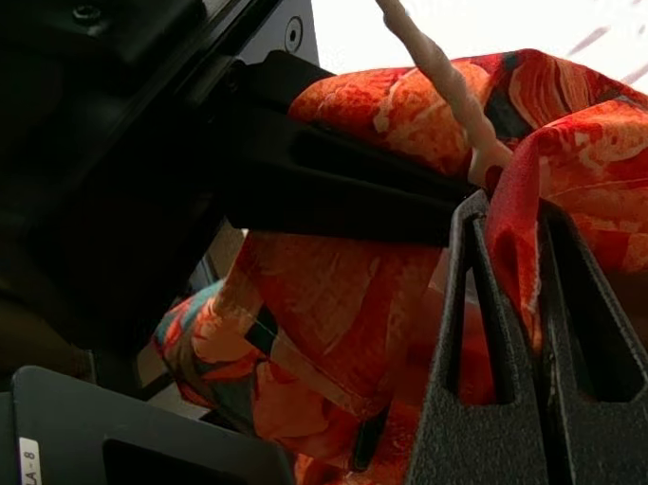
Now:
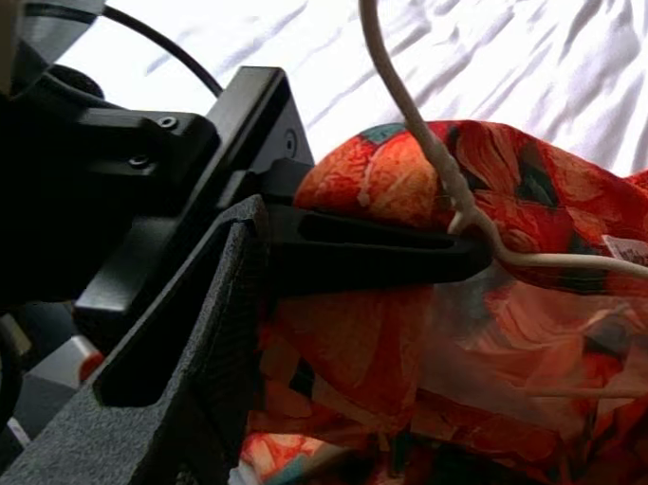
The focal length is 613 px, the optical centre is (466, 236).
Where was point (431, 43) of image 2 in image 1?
[609, 43]
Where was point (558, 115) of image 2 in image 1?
out of view
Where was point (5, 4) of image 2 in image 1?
out of view
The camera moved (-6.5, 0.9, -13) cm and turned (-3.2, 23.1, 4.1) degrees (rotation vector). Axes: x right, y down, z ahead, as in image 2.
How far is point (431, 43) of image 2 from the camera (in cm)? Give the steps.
In image 1: (609, 43)
Lens distortion: small
Corrected for the turn = (609, 43) rotated by (3.2, -23.1, -4.1) degrees = (343, 5)
Disparity in x = 343 - 431 = -88 px
Pixels from centre = 343 - 466 = -123 px
Depth = (focal length * move right - pixels from centre * move ahead) / disparity = (613 * (-6.5) - (-123) * (-13)) / (-88) = (-3984.5 - 1599) / (-88) = -5583.5 / (-88) = 63.4 cm
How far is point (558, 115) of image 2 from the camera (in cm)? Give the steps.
In image 1: out of view, so can't triangulate
Depth ≈ 58.6 cm
